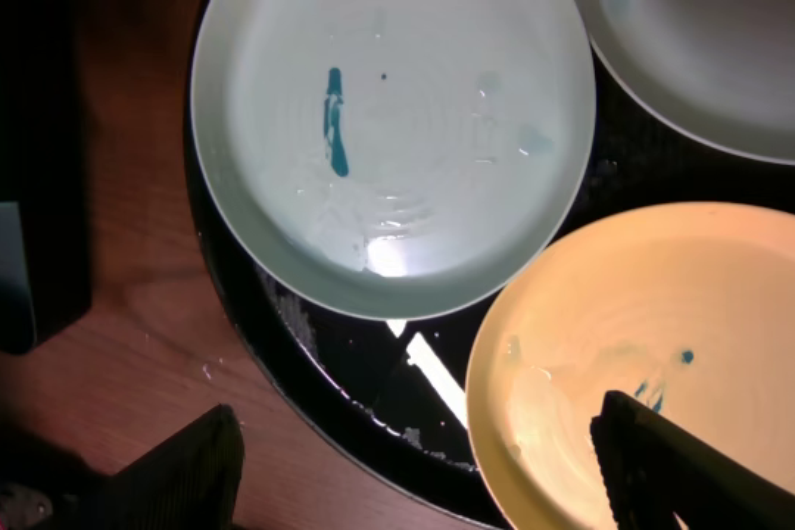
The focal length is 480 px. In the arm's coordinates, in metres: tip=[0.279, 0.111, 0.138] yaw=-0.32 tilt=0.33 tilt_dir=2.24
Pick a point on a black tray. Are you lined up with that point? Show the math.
Black tray: pixel (330, 358)
Where the gripper would land: (489, 270)
Gap right in the picture: about -0.089 m
Gap up in the picture: about -0.063 m
Picture right, in the arm's axes = (cos(yaw), sin(yaw)) = (cos(-0.32), sin(-0.32)) = (0.949, -0.315)
Picture up, in the arm's axes = (-sin(yaw), cos(yaw)) = (0.315, 0.949)
Move = gap right * picture right + gap up * picture up = -0.089 * (0.949, -0.315) + (-0.063) * (0.315, 0.949) = (-0.104, -0.032) m
New position = tip + move = (0.279, 0.111) + (-0.104, -0.032) = (0.175, 0.079) m
Length of the move = sqrt((-0.104)^2 + (-0.032)^2) = 0.109 m
Lined up (within 0.02 m)? 0.109 >= 0.02, so no
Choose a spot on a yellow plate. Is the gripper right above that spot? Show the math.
Yellow plate: pixel (700, 306)
Where the gripper would land: (489, 270)
Gap right in the picture: about 0.090 m
Gap up in the picture: about -0.010 m
Picture right, in the arm's axes = (cos(yaw), sin(yaw)) = (cos(-0.32), sin(-0.32)) = (0.949, -0.315)
Picture up, in the arm's axes = (-sin(yaw), cos(yaw)) = (0.315, 0.949)
Move = gap right * picture right + gap up * picture up = 0.090 * (0.949, -0.315) + (-0.010) * (0.315, 0.949) = (0.082, -0.038) m
New position = tip + move = (0.279, 0.111) + (0.082, -0.038) = (0.361, 0.073) m
Length of the move = sqrt(0.082^2 + (-0.038)^2) = 0.090 m
Lined up (within 0.02 m)? 0.090 >= 0.02, so no
